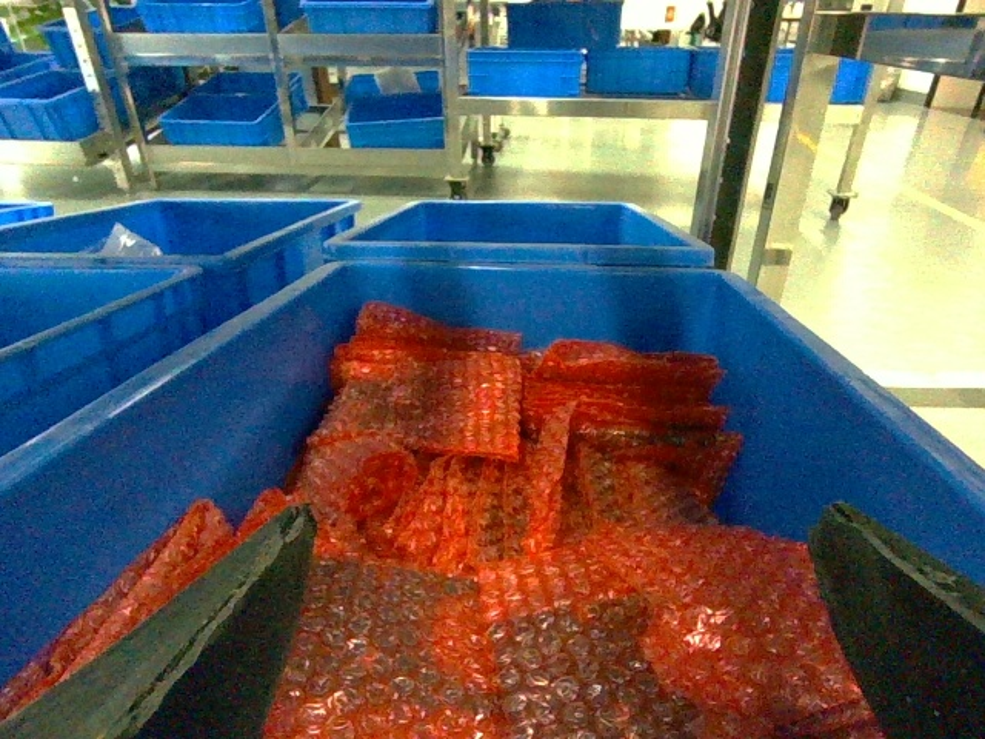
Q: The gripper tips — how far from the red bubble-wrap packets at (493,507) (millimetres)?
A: 250 mm
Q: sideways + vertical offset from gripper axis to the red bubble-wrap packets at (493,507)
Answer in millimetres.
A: left: 18 mm / down: 164 mm
